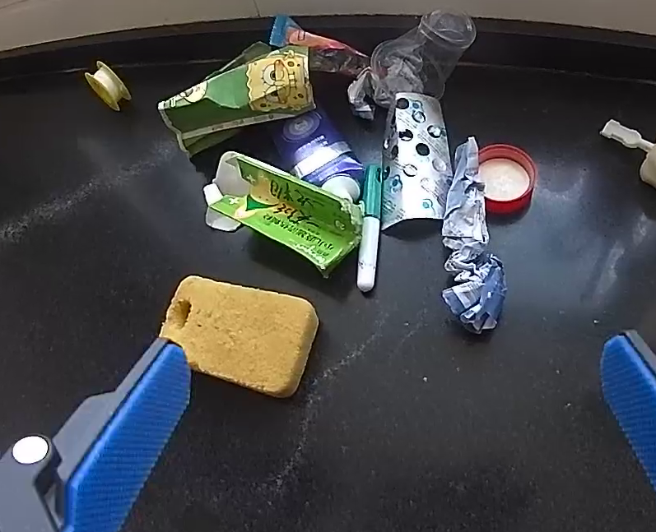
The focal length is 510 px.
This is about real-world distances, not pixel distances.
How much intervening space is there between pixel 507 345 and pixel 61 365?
34.9 cm

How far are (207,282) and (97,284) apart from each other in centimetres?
12.9

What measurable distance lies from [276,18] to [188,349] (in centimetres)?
29.3

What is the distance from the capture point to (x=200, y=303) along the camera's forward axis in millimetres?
339

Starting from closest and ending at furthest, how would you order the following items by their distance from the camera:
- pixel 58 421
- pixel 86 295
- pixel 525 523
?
pixel 525 523, pixel 58 421, pixel 86 295

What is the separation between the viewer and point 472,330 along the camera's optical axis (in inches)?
12.14

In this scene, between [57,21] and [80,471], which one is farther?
[57,21]

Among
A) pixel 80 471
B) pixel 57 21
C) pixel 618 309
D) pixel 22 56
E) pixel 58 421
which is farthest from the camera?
pixel 22 56

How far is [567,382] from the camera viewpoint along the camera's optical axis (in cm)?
28.7

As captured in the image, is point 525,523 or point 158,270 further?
point 158,270

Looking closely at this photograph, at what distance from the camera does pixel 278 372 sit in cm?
30.6

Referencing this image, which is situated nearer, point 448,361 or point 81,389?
point 448,361

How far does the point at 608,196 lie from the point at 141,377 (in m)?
0.344

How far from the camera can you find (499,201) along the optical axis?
33.4cm

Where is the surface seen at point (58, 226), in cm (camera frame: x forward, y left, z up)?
(44.6, 26.6, 3.0)

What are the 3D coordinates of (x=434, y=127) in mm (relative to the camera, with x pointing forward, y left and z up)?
(372, -81, 106)

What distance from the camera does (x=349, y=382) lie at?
12.72 inches

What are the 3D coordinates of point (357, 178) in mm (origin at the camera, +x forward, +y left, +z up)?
(368, -22, 64)

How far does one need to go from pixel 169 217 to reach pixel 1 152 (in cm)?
31.8

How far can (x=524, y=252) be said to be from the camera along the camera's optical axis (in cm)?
33.0

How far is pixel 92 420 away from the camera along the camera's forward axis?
88 mm

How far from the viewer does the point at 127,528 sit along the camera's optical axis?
311 mm

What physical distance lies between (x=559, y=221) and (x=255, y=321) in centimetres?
22.1
